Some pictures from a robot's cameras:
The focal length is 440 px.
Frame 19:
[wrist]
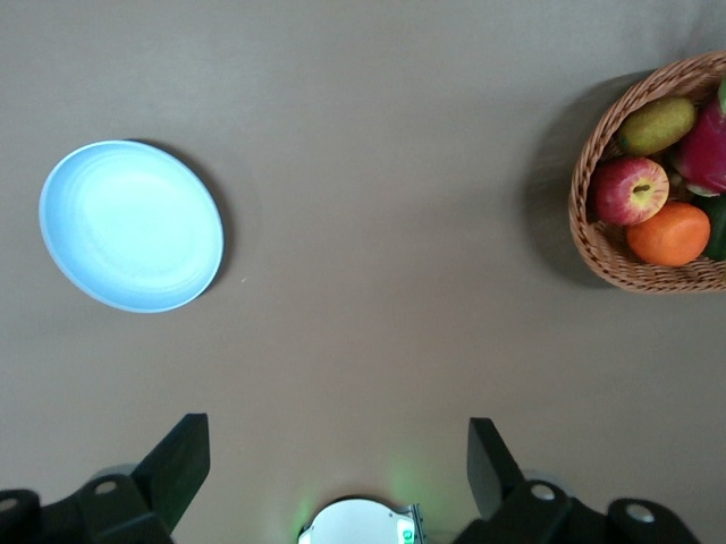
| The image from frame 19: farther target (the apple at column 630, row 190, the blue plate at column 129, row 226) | the blue plate |
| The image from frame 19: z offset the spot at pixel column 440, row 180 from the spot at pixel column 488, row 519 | 41.0 centimetres |
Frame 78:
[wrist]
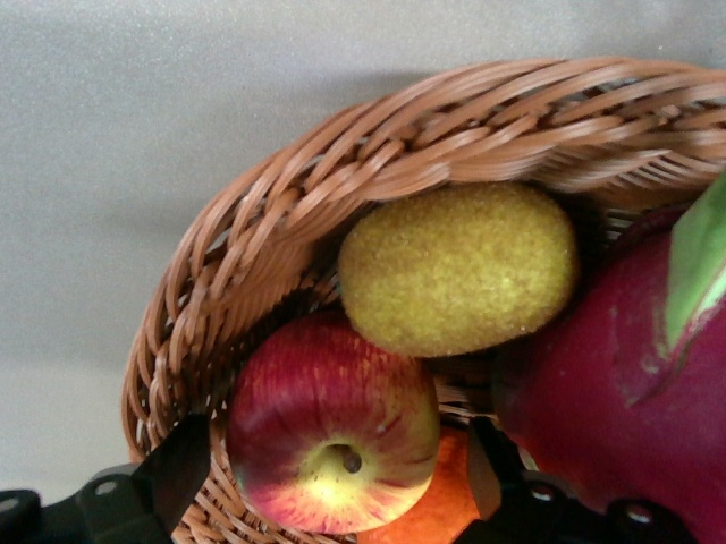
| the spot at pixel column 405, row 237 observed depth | 11.0 centimetres |
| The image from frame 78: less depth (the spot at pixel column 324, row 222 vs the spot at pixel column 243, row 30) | the spot at pixel column 324, row 222 |
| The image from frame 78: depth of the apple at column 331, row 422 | 12.4 centimetres |
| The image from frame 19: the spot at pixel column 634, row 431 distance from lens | 64.5 centimetres |
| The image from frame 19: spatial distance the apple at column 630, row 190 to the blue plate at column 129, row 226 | 54.1 centimetres |
